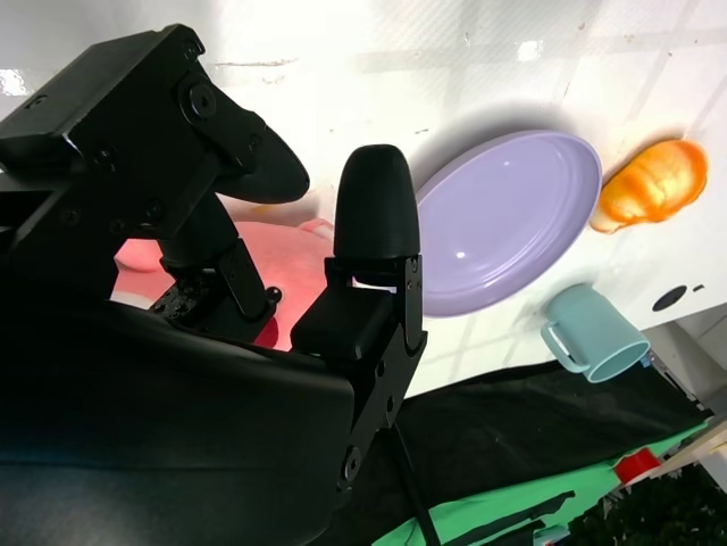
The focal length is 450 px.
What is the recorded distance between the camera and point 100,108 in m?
0.068

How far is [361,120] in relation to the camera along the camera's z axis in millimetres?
280

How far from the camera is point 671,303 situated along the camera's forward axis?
0.705 meters

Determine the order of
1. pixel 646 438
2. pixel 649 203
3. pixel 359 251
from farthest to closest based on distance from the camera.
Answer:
pixel 646 438, pixel 649 203, pixel 359 251

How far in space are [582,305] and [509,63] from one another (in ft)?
1.085

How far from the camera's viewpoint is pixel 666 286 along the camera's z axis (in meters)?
0.646

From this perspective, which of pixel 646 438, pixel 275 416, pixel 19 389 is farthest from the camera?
pixel 646 438

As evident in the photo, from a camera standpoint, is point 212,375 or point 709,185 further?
point 709,185

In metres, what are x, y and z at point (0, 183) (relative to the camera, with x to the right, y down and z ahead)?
(-0.059, -0.015, 0.072)

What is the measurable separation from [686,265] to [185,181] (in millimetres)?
724

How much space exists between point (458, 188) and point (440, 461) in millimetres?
619

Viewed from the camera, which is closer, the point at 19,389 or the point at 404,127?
the point at 19,389

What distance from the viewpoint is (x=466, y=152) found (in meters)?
0.317

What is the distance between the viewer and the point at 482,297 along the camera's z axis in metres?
0.439

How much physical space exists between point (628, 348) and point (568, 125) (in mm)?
286

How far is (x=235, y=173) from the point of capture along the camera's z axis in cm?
9.8

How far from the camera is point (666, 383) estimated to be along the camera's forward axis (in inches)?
39.94

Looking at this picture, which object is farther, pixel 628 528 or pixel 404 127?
pixel 628 528

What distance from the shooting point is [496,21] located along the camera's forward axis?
264 mm

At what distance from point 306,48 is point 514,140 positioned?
0.155 m

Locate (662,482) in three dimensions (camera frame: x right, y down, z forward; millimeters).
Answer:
(2585, 1802, 3861)

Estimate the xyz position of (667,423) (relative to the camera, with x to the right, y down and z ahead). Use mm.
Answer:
(655, 321, 964)

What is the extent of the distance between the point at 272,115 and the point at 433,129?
4.34 inches
